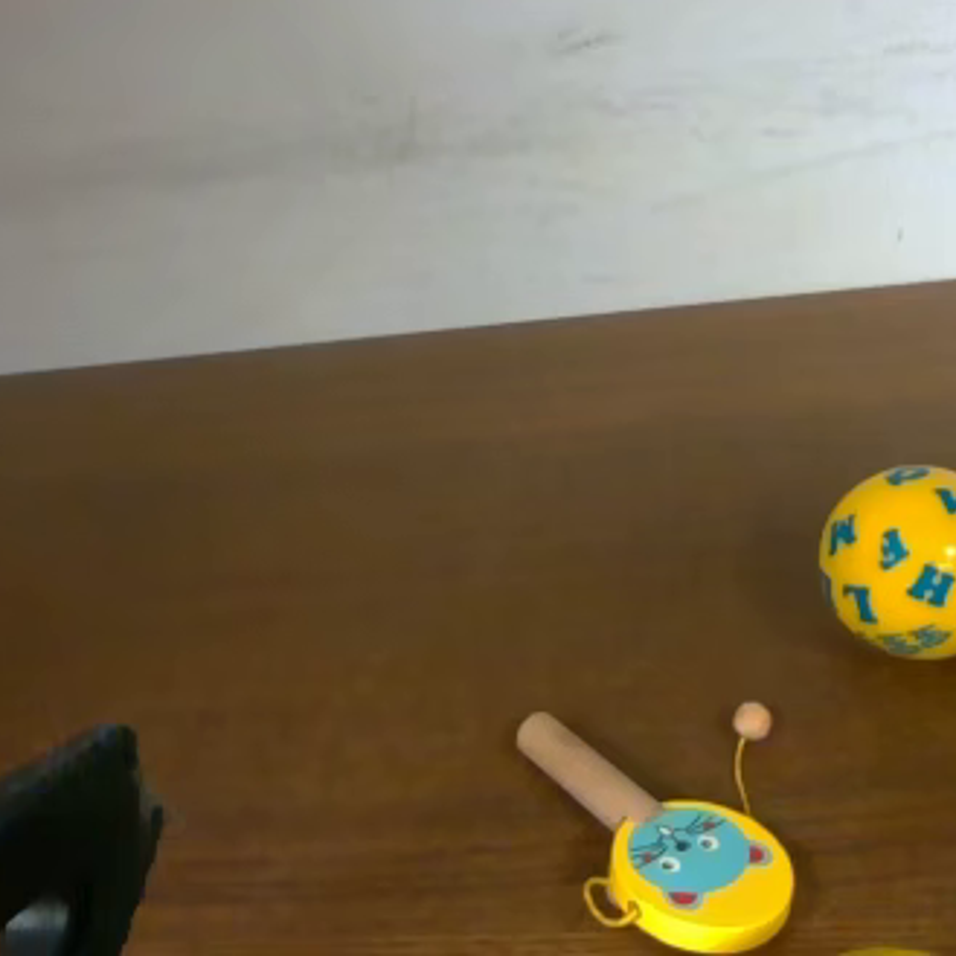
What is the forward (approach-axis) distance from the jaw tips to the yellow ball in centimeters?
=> about 19.5 cm
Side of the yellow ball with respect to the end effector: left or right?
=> right
